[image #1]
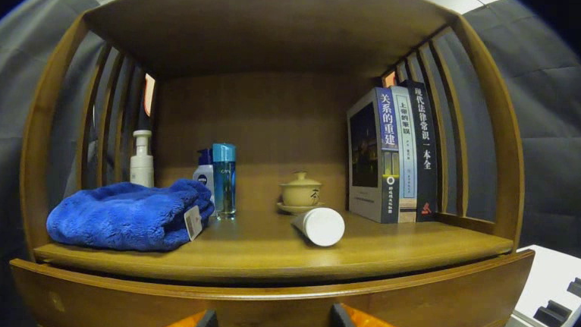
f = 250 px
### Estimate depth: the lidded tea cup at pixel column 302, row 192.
0.450 m.

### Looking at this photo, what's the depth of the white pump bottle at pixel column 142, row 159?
0.405 m.

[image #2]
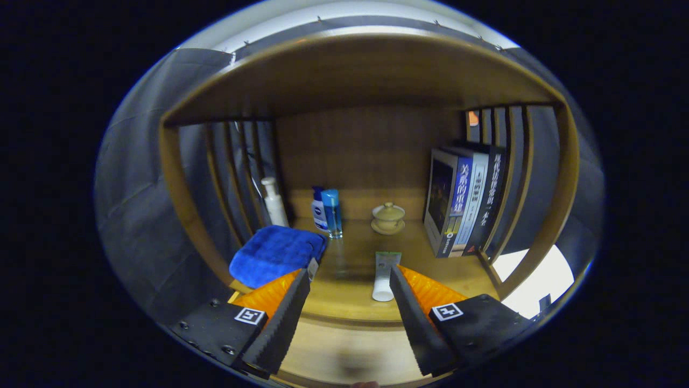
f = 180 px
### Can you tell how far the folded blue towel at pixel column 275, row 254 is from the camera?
0.322 m.

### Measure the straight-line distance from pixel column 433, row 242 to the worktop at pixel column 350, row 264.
0.210 m.

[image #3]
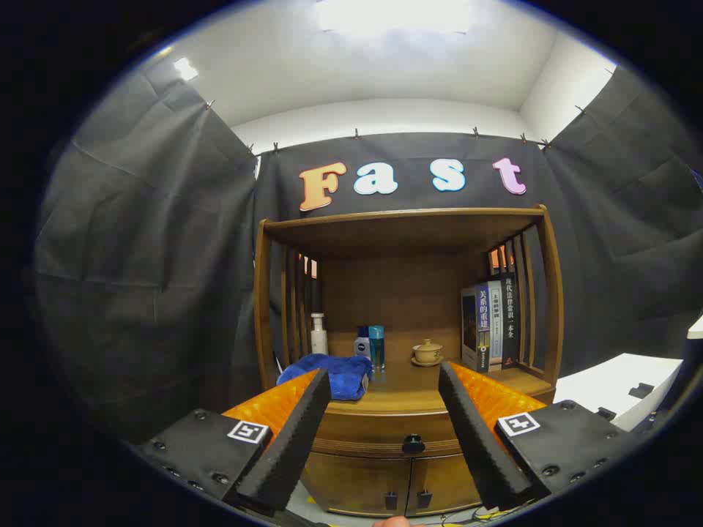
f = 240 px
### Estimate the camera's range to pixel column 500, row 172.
1.174 m.

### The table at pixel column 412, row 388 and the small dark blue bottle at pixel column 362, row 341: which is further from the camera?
The small dark blue bottle.

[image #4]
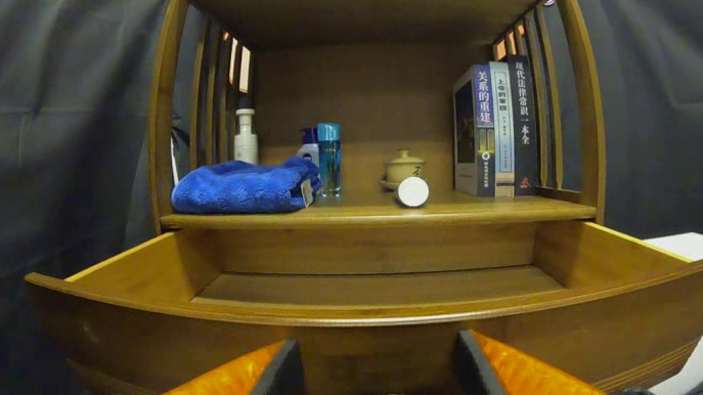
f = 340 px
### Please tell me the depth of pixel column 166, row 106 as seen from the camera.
0.389 m.

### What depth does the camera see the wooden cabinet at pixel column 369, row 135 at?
0.723 m.

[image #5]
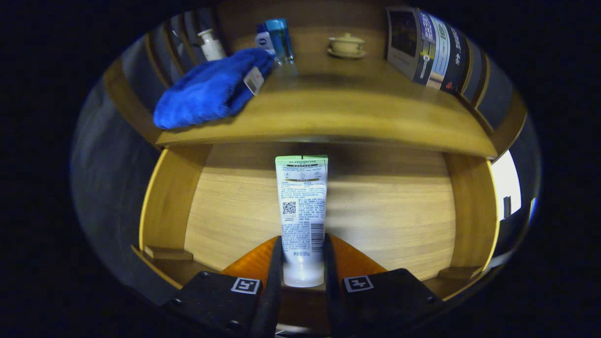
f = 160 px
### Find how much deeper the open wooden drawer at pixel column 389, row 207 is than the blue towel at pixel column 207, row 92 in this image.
0.056 m.

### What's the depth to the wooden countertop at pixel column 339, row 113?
0.154 m.

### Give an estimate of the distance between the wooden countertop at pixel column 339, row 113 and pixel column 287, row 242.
0.147 m.

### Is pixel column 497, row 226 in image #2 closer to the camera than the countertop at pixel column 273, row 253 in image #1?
No.

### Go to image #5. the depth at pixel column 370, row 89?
0.177 m.

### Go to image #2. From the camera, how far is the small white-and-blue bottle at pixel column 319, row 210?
0.473 m.

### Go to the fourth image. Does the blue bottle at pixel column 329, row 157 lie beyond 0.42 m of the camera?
Yes.

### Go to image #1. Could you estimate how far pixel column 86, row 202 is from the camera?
0.211 m.

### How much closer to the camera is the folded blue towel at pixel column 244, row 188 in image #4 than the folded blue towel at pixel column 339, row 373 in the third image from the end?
0.079 m.

